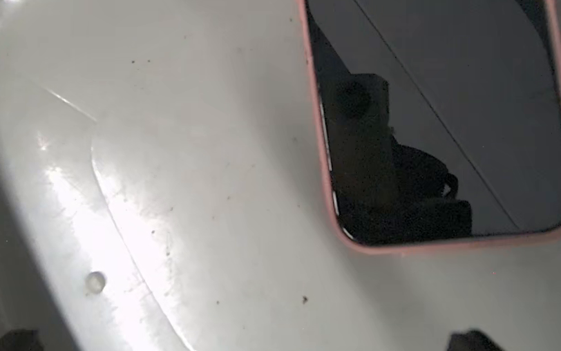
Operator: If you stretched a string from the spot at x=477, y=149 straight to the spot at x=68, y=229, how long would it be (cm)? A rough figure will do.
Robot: 15 centimetres
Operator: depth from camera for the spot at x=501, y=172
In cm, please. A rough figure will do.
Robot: 15 centimetres
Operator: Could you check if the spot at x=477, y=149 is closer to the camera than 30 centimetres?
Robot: yes
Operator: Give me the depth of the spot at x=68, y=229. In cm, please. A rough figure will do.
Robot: 18 centimetres
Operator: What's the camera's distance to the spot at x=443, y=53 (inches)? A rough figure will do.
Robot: 6 inches
